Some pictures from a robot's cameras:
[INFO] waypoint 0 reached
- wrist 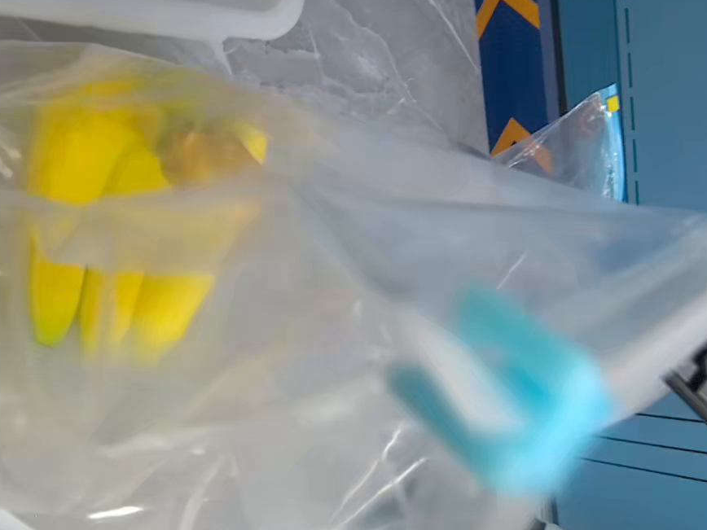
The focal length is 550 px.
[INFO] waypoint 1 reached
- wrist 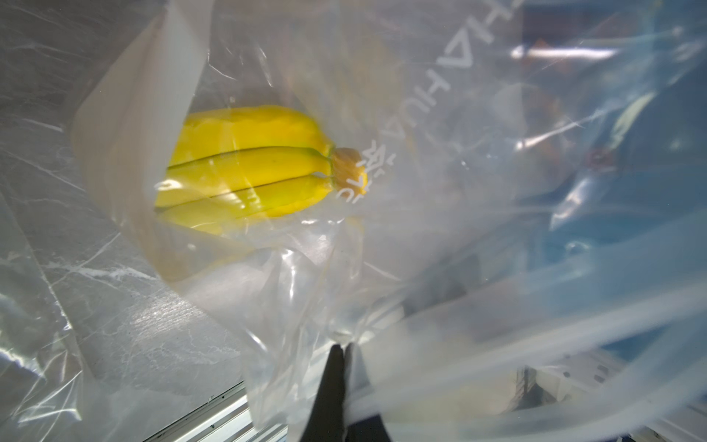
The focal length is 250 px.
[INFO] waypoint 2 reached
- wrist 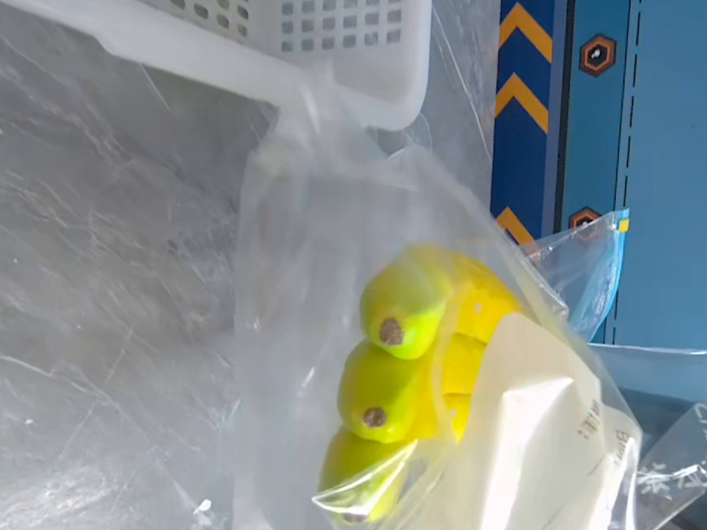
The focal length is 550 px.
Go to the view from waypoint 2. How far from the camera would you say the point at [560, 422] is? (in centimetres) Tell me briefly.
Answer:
Roughly 15.8 centimeters.
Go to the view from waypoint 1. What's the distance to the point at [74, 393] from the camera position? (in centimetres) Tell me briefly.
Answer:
Roughly 21.0 centimeters from the viewpoint.
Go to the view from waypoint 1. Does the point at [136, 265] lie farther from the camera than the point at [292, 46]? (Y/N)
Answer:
N
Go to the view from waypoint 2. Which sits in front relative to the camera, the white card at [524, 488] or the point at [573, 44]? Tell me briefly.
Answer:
That's the white card at [524, 488].
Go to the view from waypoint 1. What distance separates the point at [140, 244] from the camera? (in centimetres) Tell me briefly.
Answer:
It's 21.7 centimeters away.
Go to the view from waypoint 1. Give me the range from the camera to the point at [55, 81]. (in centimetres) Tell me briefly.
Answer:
It's 17.5 centimeters away.
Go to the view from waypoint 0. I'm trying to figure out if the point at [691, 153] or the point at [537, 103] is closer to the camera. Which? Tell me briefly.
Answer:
The point at [691, 153] is closer to the camera.
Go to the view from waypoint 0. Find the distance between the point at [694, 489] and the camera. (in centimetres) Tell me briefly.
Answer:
63.8 centimeters.
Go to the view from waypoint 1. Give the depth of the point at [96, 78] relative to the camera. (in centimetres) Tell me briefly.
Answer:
Close to 18.5 centimeters.
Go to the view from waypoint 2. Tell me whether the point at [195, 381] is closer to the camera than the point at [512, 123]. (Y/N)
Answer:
Y
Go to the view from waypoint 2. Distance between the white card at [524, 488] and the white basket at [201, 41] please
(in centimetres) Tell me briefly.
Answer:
They're about 17.6 centimeters apart.
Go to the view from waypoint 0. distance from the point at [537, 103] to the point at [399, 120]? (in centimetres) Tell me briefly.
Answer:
It comes to 24.9 centimeters.
